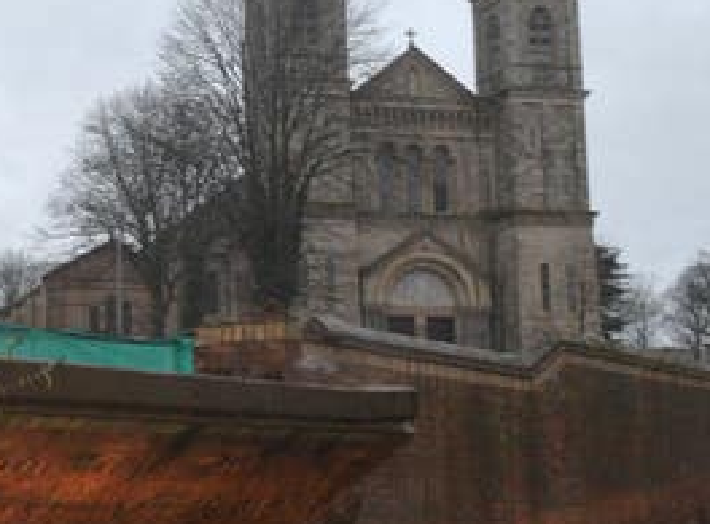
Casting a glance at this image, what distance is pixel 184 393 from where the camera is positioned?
7.84m

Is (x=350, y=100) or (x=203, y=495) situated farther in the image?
(x=350, y=100)

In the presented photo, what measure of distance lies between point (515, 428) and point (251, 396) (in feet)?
20.6

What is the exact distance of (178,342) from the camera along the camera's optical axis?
1143 cm

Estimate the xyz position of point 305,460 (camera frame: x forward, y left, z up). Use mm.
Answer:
(9605, 338, -1361)

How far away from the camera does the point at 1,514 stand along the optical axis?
24.9 feet

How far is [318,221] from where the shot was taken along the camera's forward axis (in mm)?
55809

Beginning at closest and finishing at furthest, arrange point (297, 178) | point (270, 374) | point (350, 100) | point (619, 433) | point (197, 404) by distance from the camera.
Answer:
point (197, 404) → point (270, 374) → point (619, 433) → point (297, 178) → point (350, 100)

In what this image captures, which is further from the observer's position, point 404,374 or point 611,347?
point 611,347

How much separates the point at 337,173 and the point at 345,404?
47160mm

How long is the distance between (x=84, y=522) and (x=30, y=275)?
231 ft

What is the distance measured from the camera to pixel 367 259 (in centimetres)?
5837

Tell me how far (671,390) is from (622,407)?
3.99 ft

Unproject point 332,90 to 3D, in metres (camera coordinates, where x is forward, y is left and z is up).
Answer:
(49.89, 0.84, 5.97)

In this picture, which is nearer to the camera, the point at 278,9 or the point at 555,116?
the point at 278,9

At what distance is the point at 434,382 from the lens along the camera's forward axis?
521 inches

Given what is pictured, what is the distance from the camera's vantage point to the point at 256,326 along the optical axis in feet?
39.4

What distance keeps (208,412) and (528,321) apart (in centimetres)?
5251

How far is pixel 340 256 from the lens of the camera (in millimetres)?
55710

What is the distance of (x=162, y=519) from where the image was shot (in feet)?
29.3

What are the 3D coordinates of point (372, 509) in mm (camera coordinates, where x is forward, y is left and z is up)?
(12258, -154, -2155)

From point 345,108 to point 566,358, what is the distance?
38660mm

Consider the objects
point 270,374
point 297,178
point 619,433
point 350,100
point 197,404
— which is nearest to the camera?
point 197,404
